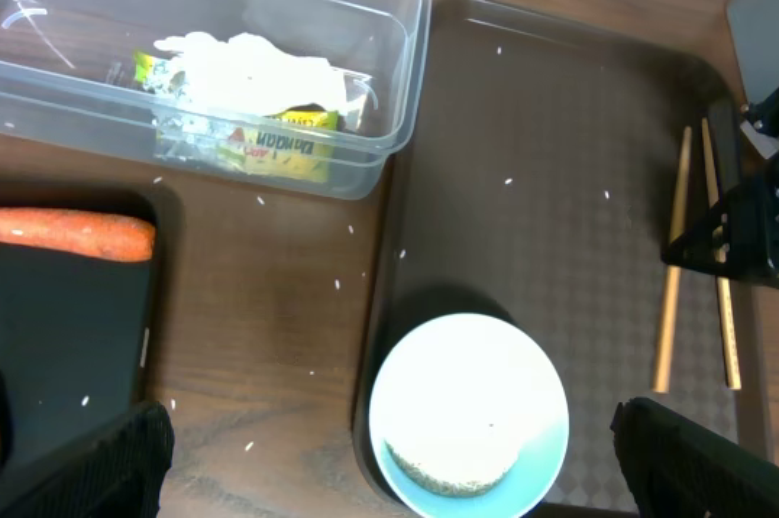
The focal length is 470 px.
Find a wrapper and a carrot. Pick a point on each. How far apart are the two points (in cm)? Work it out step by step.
Wrapper: at (274, 142), depth ≈ 27.5 cm
Carrot: at (41, 233), depth ≈ 28.4 cm
Offset in the image plane ≈ 15.5 cm
Depth offset = 28.4 - 27.5 = 0.9 cm
Total distance = sqrt(offset in the image plane^2 + depth offset^2) = sqrt(15.5^2 + 0.9^2) = 15.5 cm
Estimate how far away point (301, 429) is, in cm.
29.9
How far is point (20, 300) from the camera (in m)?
0.288
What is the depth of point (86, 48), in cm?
34.7
